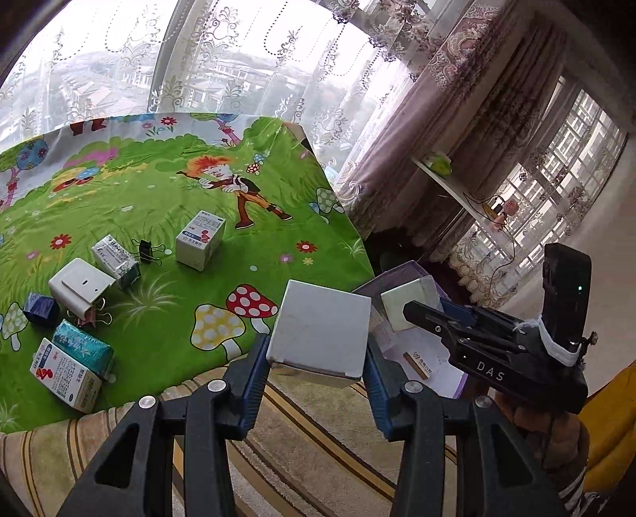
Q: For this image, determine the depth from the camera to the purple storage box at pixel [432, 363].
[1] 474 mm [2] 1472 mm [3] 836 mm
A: 1
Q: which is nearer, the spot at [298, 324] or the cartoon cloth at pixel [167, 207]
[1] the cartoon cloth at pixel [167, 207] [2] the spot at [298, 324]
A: 2
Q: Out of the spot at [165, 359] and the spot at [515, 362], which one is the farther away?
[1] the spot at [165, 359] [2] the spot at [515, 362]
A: 1
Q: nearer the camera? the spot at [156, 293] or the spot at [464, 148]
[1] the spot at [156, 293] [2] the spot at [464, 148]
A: 1
